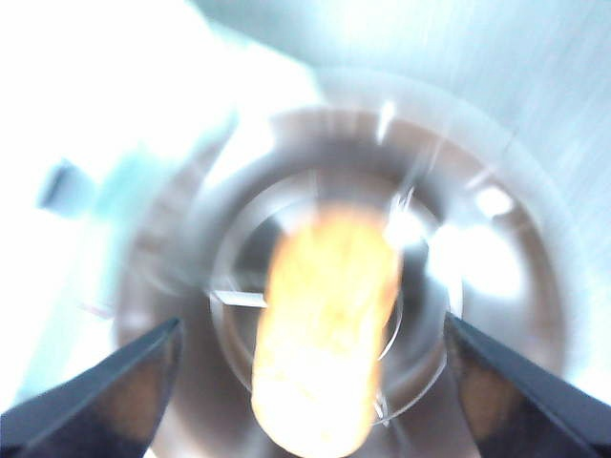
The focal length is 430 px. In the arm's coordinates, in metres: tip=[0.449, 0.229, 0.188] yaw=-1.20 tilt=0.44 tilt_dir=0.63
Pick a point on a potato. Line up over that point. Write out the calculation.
Potato: pixel (334, 276)
Spot straight below the gripper: (324, 317)
Offset right in the picture ≈ 0.004 m
Offset up in the picture ≈ 0.015 m
Picture right, in the arm's axes = (cos(yaw), sin(yaw)) = (cos(-1.20), sin(-1.20)) = (0.362, -0.932)
Picture up, in the arm's axes = (-sin(yaw), cos(yaw)) = (0.932, 0.362)
Move = offset right * picture right + offset up * picture up = 0.004 * (0.362, -0.932) + 0.015 * (0.932, 0.362) = (0.015, 0.002) m
Target = tip + move = (0.449, 0.229) + (0.015, 0.002) = (0.464, 0.231) m
Distance to move = sqrt(0.015^2 + 0.002^2) = 0.015 m
Lined up already (within 0.02 m)? 0.015 < 0.02, so yes
